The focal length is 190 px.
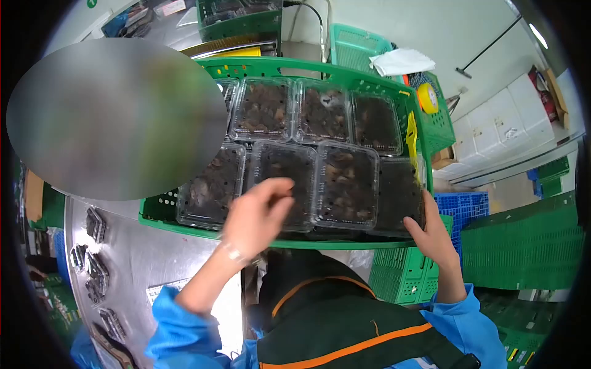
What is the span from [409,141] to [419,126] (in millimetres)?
55

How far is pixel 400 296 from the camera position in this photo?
0.881m

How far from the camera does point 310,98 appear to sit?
38.9 centimetres

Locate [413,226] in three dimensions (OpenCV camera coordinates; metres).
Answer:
(0.191, 0.077, 0.279)

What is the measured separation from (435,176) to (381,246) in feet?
5.277

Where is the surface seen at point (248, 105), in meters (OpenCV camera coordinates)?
(-0.119, -0.167, 0.375)

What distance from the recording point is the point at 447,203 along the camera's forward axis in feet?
4.615

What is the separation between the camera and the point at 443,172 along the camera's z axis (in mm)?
1366

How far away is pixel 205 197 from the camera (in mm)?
323

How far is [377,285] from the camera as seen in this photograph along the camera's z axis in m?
1.129

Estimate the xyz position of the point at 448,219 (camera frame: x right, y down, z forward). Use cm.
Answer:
(102.0, 25.9, 101.6)

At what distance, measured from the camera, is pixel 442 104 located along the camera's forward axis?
68.8 centimetres

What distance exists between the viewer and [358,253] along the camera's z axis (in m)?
1.334

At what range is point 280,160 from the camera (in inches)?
14.81

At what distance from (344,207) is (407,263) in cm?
90.5
